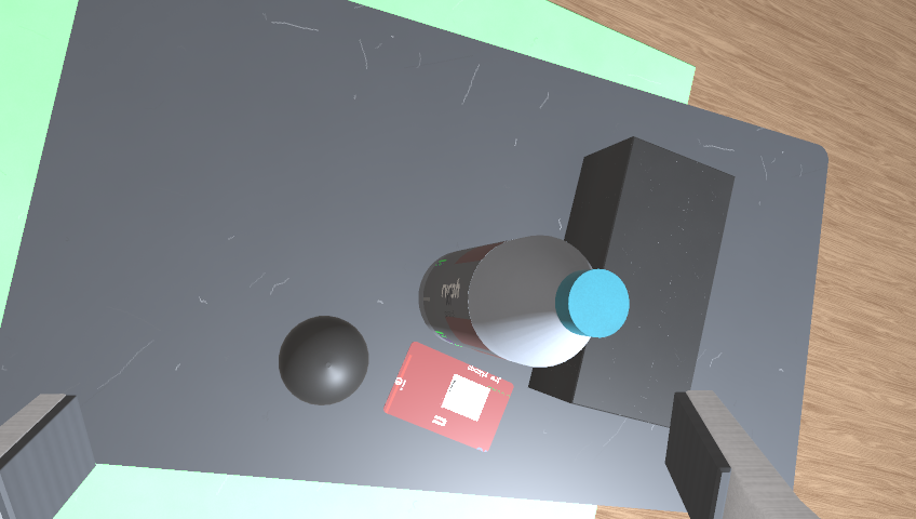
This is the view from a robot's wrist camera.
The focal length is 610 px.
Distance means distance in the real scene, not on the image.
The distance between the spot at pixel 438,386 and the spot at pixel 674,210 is 20.9 cm.
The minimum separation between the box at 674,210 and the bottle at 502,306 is 3.2 cm.
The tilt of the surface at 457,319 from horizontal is 90°.
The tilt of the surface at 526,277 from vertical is 29°.
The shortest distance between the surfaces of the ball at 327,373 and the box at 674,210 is 12.8 cm.
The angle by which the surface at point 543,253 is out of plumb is 29°.
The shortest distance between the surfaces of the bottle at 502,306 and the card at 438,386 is 0.9 cm.
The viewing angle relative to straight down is 17°.
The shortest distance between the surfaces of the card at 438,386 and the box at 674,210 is 1.2 cm.
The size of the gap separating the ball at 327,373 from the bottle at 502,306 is 4.7 cm.
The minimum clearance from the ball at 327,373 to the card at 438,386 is 3.4 cm.
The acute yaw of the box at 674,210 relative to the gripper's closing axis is 74°.
